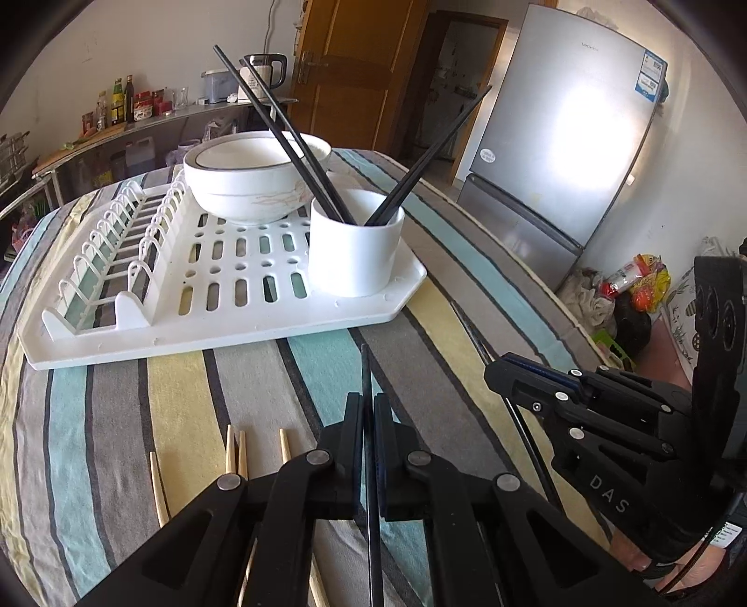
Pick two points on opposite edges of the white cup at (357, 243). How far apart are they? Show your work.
True size ~ 6.4 cm
Edge pixels: (309, 241), (398, 245)
Size in pixels = sqrt((398 - 309)**2 + (245 - 241)**2) = 89 px
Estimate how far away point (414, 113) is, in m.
2.530
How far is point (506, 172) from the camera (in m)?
0.770
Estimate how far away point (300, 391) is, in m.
0.169
